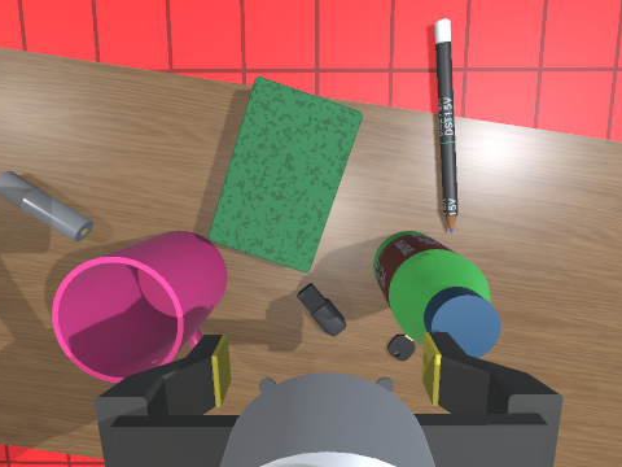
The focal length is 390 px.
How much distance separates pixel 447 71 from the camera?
0.254 metres

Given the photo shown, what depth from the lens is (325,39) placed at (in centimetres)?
26.5

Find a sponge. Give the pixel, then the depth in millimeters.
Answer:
[284,174], 243 millimeters

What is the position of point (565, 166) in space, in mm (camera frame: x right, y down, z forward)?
(179, -47, 270)

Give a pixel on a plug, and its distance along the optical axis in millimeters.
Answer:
[322, 310], 278 millimeters

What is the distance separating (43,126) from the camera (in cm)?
27.9

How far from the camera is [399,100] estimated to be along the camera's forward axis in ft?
0.883

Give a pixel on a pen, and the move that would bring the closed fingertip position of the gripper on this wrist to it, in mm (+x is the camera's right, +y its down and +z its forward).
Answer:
(446, 121), offset (84, -128, 91)

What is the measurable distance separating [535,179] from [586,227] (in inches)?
2.04

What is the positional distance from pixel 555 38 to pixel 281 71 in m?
0.186

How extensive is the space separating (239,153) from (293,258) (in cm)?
7.5

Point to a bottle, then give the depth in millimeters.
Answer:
[436,292], 181 millimeters

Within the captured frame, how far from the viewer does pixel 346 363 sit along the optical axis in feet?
0.977

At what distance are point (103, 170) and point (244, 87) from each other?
118mm

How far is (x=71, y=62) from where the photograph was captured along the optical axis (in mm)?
271

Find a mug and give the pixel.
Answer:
[135, 308]

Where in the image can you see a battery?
(42, 205)

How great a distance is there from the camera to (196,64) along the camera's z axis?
27.0cm

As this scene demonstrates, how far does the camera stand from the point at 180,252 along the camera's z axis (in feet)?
0.778

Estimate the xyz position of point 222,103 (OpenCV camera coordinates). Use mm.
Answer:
(-62, -91, 272)
